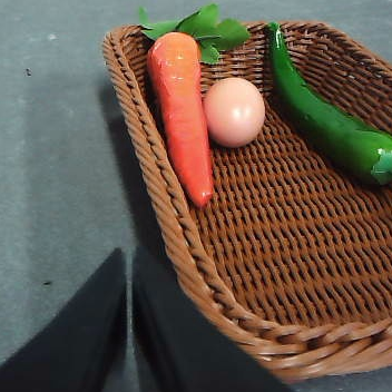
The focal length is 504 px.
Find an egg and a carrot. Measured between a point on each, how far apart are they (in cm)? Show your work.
Egg: at (233, 110), depth ≈ 33.6 cm
Carrot: at (183, 110), depth ≈ 33.1 cm
Offset in the image plane ≈ 3.4 cm
Depth offset = 33.6 - 33.1 = 0.5 cm
Distance = √(offset in the image plane² + depth offset²) = √(3.4² + 0.5²) = 3.4 cm
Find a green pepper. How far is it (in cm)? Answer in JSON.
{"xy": [333, 123], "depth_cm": 33.9}
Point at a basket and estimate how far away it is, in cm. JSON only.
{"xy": [299, 262], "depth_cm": 27.1}
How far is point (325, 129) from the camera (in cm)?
34.1
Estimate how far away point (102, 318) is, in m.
0.087
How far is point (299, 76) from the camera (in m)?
0.395
